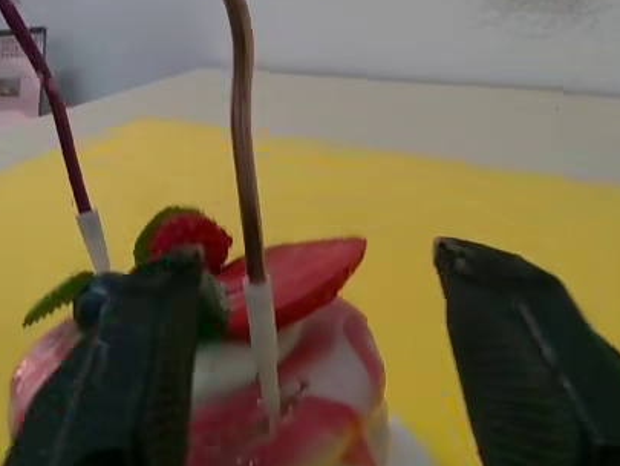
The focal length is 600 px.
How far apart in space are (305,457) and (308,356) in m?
0.02

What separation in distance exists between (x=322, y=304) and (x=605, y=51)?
1.754 ft

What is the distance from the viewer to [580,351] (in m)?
0.07

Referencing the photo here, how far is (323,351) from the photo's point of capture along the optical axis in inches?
4.82

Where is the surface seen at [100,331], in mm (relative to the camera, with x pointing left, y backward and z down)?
(25, -71, 12)

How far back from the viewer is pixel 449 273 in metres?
0.09

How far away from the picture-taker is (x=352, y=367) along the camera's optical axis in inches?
4.89

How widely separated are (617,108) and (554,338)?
0.53 meters

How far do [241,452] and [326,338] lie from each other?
0.03m

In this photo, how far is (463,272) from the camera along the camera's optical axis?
3.49 inches

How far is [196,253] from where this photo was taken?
0.09m

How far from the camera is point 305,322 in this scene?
0.12m

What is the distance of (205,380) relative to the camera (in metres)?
0.11

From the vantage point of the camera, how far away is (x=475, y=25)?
1.961 feet

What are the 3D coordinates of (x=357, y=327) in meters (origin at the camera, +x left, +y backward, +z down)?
(-0.010, -0.132, 0.020)

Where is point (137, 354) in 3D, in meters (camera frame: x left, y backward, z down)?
(0.019, -0.067, 0.014)

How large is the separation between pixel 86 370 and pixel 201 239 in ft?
0.21
